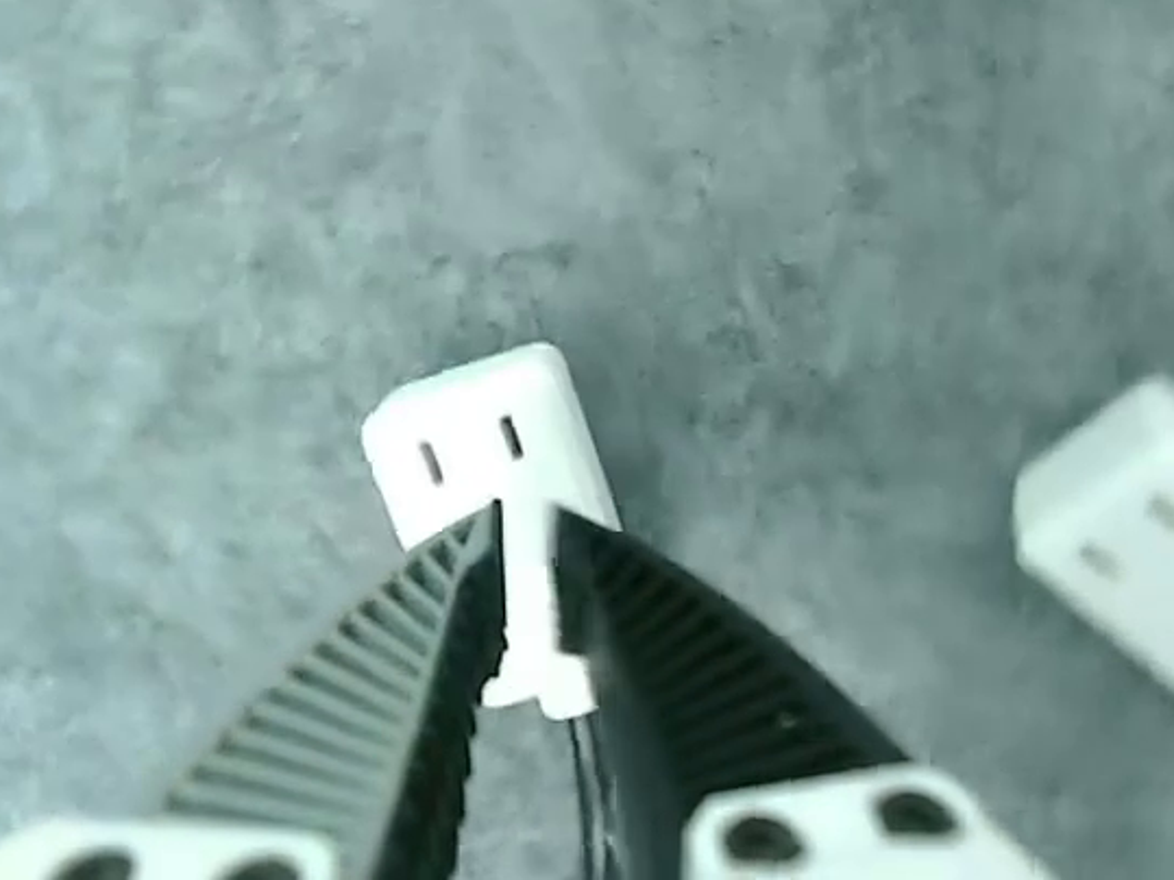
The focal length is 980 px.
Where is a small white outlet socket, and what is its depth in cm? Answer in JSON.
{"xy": [491, 456], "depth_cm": 14.7}
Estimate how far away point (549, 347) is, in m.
0.156
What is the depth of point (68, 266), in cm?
16.0
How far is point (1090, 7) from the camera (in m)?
0.160
